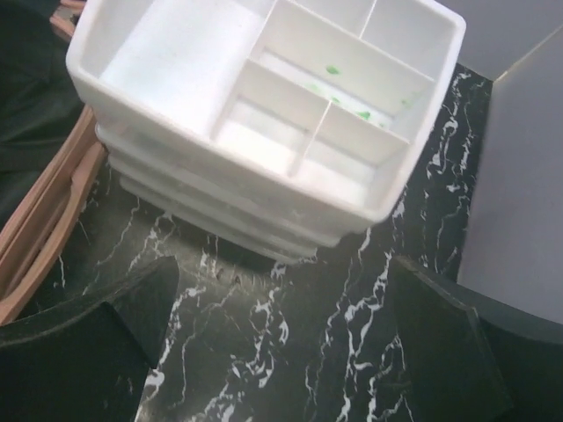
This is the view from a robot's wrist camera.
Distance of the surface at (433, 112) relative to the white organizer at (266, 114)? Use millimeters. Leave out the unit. 121
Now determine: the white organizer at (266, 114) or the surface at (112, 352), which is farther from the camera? white organizer at (266, 114)
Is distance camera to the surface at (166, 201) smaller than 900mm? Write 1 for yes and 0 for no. 1
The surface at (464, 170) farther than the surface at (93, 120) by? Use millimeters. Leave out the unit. 226
